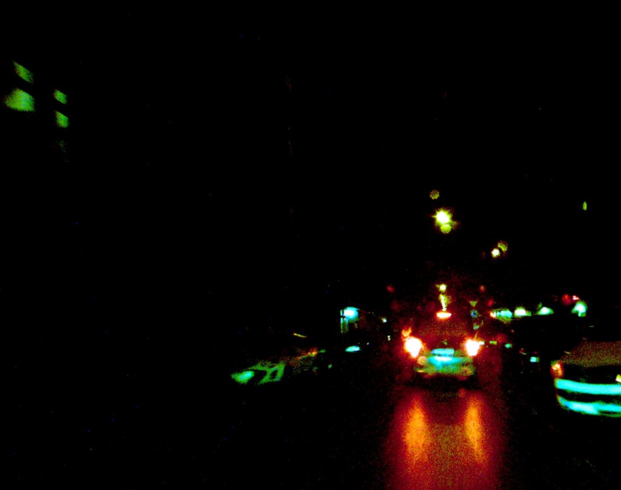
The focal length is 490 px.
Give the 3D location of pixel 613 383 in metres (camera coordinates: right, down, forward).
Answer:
(3.98, 1.77, 5.71)

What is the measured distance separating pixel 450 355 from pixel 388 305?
5993 cm

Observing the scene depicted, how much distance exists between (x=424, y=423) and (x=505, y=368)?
33.2ft

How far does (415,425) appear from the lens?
725 cm

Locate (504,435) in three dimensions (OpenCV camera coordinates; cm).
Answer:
(257, 253, 609)

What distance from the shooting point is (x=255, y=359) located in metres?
12.4

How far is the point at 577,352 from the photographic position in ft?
21.6

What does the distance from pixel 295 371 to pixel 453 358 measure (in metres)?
4.23

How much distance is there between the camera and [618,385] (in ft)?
18.4

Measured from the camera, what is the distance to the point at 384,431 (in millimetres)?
7124

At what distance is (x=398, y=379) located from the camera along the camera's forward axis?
14193mm

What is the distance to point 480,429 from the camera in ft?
21.7

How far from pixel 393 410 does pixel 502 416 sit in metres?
2.08

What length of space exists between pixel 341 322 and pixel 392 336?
4.47 metres

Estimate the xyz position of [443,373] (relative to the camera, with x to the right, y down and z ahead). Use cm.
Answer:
(338, 325, 1228)

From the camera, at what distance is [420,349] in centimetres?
1260

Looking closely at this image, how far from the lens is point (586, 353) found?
253 inches
